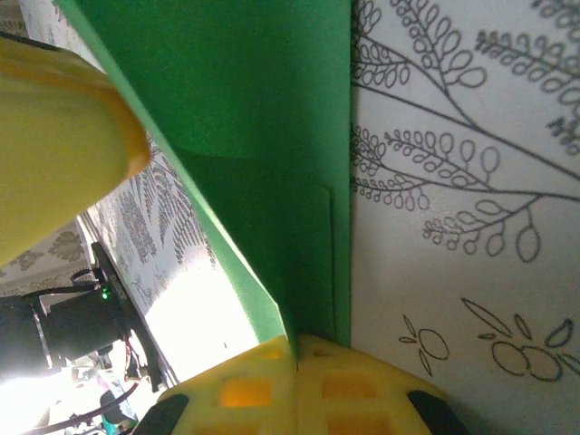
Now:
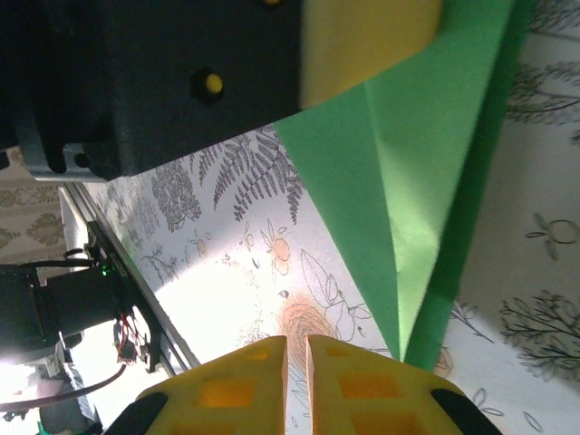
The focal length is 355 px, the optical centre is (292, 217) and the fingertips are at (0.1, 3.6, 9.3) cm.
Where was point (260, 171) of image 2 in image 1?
[183, 218]
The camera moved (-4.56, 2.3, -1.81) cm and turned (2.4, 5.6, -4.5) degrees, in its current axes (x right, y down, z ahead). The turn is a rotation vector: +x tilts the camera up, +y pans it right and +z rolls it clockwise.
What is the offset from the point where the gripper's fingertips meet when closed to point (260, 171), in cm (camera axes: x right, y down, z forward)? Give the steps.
In image 1: (183, 218)
Lens distortion: small
With the camera's turn undone = (183, 218) rotated by (-2.4, -5.6, 4.5) degrees = (143, 223)
Disparity in x = 143 - 260 = -117 px
Pixels from centre = 143 - 292 = -149 px
Depth = (focal length * move right - pixels from centre * move ahead) / disparity = (355 * (-4.56) - (-149) * (-1.81)) / (-117) = (-1618.8 - 269.69) / (-117) = -1888.49 / (-117) = 16.1 cm
Right of the camera = (x - centre x) * depth / focal length = (260 - 292) * 16.1 / 355 = -1.5 cm
Down from the camera = (y - centre y) * depth / focal length = (171 - 217) * 16.1 / 355 = -2.1 cm
From the fingertips = (right, down, depth) - fingertips = (-1.5, -2.1, 16.1) - (0.1, 3.6, 9.3) = (-1.6, -5.7, 6.8) cm
Between the fingers? no
